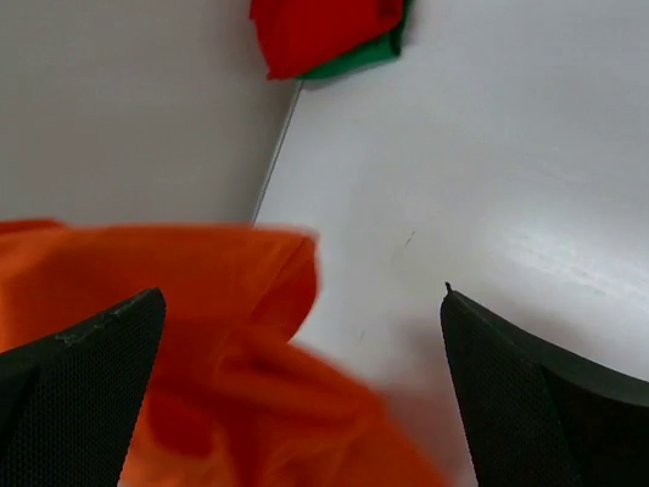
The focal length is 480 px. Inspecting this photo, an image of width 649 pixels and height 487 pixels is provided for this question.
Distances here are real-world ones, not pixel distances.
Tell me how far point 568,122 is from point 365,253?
265 mm

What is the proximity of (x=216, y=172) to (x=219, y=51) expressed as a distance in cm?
18.9

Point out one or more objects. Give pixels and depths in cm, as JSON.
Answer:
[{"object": "green shirt", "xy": [379, 51], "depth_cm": 61.1}]

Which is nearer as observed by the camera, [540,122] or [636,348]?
[636,348]

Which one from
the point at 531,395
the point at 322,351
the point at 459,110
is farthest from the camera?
the point at 322,351

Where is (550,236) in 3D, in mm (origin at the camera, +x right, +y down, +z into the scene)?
(204, -6, 430)

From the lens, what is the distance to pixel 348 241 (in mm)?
622

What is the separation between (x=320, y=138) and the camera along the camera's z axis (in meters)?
0.70

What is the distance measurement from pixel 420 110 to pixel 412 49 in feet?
0.29

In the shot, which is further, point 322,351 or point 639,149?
point 322,351

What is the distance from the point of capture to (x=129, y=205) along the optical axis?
0.72m

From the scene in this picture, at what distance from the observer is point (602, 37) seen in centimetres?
42.6

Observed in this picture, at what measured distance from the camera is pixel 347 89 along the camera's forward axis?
0.68 meters

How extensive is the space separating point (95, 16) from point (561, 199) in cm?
60.6

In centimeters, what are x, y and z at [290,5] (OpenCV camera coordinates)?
(-4.8, -33.0, 65.5)

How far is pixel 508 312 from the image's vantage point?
1.467 ft

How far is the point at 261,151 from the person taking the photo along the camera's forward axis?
82.6 cm

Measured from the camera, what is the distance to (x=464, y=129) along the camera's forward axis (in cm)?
51.8
